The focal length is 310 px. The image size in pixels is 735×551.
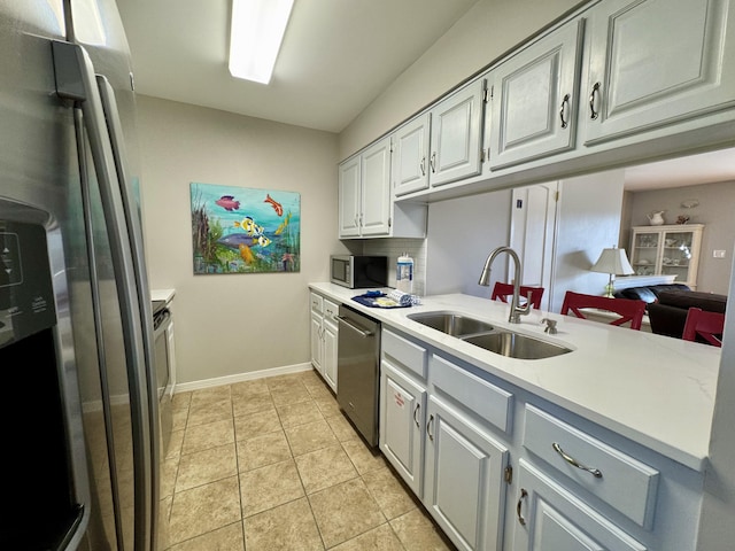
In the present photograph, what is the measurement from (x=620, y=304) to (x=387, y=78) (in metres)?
2.12

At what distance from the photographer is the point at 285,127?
9.86ft

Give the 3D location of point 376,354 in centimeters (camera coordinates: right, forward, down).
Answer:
(5, 187, 48)

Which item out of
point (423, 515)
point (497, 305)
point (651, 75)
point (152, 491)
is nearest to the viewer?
point (152, 491)

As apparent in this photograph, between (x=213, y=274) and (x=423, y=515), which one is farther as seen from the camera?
(x=213, y=274)

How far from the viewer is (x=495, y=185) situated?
1.80 metres

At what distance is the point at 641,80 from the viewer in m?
0.98

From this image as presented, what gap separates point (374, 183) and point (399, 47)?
0.93 m

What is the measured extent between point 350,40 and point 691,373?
2.25m

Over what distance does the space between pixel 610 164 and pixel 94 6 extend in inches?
69.8

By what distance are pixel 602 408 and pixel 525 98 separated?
4.08 ft

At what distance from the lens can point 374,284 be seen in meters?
2.94

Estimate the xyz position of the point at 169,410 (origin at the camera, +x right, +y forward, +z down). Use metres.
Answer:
(-1.37, 2.13, 0.93)

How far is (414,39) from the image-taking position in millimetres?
1808

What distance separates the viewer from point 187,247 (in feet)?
8.95

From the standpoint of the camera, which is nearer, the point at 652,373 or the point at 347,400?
the point at 652,373

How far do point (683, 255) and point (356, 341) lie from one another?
7.34 metres

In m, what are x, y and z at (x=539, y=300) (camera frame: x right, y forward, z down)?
(1.37, 2.45, 0.20)

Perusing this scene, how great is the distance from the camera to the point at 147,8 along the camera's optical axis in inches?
62.9

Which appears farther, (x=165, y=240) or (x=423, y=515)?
(x=165, y=240)

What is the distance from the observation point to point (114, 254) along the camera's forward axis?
538 millimetres

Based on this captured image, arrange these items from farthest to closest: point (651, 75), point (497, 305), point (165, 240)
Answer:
point (165, 240) > point (497, 305) > point (651, 75)

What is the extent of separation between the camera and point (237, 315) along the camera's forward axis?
2.97m
